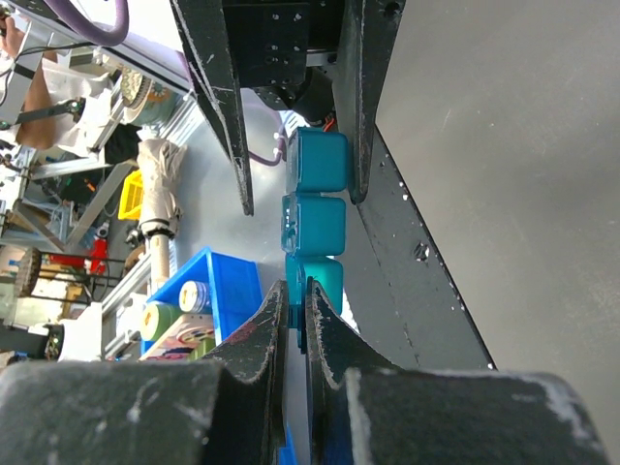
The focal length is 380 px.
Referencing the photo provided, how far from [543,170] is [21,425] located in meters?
0.375

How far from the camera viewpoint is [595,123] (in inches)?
11.96

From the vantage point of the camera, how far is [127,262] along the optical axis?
92.01 inches

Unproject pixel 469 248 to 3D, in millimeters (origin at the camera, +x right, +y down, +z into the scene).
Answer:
(149, 12, 354)

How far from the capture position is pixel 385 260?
16.19 inches

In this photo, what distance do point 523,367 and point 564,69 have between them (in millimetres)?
259

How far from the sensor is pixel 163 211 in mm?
730

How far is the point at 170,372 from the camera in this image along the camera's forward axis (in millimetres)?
33

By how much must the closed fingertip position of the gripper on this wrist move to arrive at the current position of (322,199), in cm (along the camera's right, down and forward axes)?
(0.9, -3.6, 1.7)

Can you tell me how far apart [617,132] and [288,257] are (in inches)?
11.36

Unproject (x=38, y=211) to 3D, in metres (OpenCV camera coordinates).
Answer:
(-2.539, -0.225, 3.508)

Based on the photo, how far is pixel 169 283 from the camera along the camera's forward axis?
22.11 inches

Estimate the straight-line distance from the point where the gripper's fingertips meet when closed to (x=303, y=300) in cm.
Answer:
3.1

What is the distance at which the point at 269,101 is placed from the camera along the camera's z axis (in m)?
0.463

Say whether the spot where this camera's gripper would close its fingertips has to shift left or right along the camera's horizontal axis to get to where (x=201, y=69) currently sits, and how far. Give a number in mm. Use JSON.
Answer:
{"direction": "left", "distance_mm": 40}

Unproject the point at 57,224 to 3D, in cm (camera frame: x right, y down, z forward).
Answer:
(-238.5, -10.8, 355.1)

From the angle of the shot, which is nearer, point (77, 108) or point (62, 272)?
point (77, 108)

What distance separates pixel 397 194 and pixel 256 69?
262 millimetres

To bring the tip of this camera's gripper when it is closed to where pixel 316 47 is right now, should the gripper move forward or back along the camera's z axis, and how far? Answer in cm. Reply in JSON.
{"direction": "forward", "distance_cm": 4.3}

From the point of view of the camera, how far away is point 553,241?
1.004 feet

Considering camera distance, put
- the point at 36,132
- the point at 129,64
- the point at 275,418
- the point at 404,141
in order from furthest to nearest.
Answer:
the point at 36,132
the point at 129,64
the point at 404,141
the point at 275,418

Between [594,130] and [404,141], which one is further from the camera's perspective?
[404,141]

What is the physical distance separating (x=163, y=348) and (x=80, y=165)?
8.461 feet

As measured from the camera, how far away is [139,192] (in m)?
2.728

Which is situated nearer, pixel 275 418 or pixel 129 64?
pixel 275 418

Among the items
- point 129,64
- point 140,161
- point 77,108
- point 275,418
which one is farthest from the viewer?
point 77,108

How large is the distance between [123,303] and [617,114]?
0.910 m
